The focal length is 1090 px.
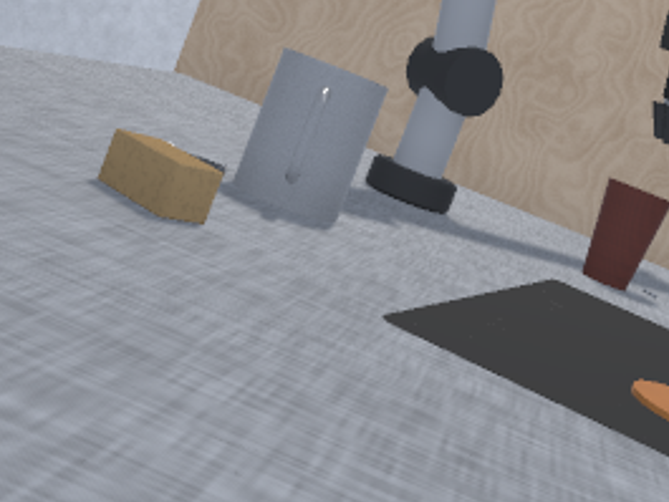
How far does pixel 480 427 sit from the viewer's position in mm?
478

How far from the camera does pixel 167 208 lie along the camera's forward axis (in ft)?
2.141

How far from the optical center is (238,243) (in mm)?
663

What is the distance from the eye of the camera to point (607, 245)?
1138 mm

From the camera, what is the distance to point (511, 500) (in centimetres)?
40.4

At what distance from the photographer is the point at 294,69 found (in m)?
0.836

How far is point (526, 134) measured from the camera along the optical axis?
65.25 inches

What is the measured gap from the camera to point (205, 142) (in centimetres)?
105.2

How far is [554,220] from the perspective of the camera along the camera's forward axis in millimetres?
1664
